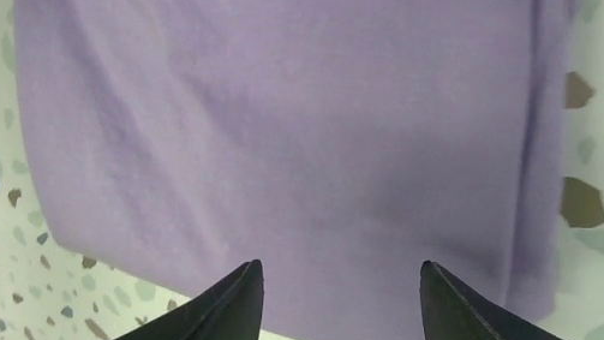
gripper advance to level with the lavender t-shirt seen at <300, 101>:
78 mm
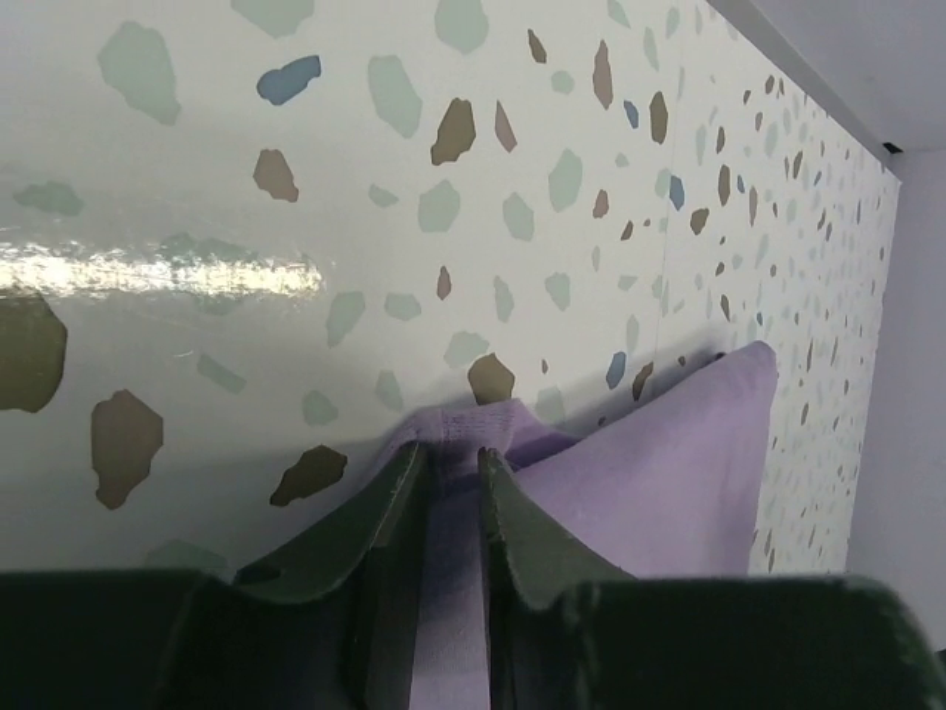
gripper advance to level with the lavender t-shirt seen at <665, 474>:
36 mm
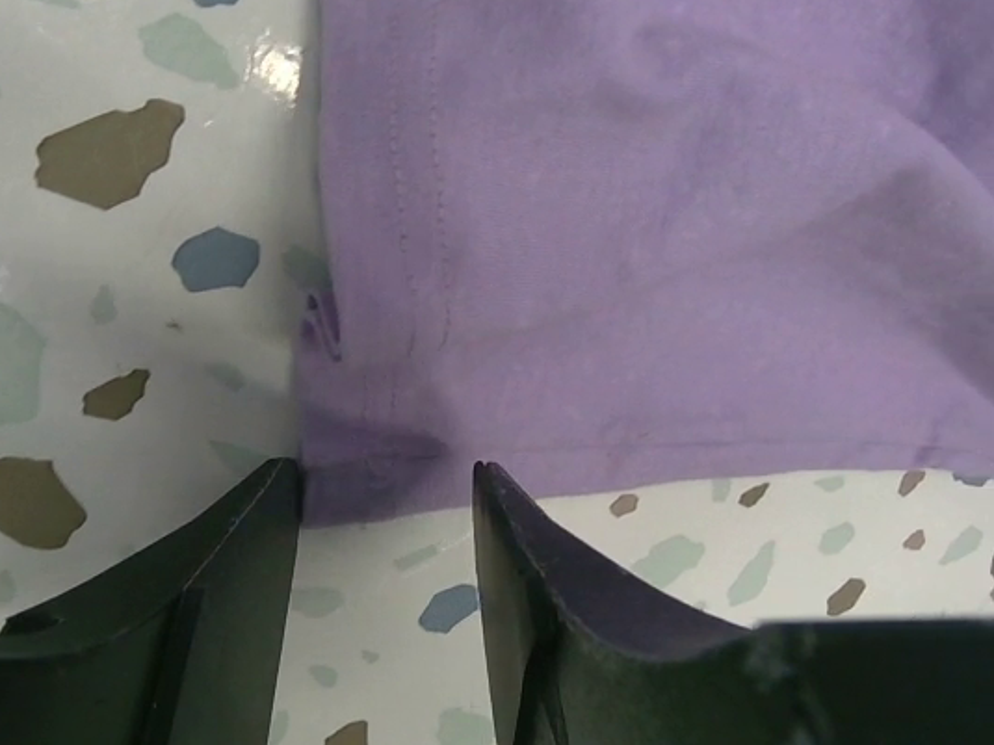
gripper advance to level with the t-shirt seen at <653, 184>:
50 mm
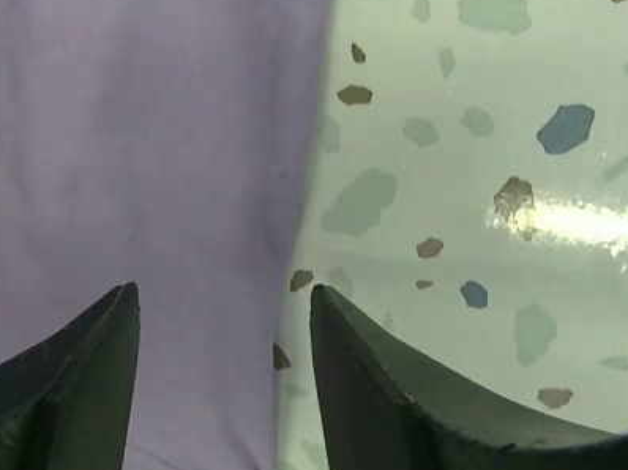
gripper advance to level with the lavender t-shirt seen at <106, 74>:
94 mm
